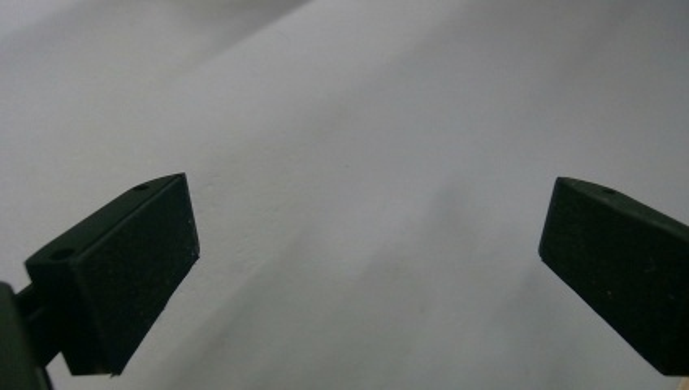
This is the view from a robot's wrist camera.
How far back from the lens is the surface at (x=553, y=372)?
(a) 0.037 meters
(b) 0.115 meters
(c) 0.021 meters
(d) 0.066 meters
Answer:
b
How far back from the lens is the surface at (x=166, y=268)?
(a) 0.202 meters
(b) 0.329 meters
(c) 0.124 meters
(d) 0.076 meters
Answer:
d
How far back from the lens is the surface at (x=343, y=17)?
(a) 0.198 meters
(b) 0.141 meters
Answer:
a
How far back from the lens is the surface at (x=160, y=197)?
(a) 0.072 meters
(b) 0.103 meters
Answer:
a
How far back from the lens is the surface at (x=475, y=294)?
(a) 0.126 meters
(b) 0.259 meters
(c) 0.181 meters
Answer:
a
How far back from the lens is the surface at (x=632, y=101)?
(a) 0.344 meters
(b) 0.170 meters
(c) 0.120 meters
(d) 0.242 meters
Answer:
b
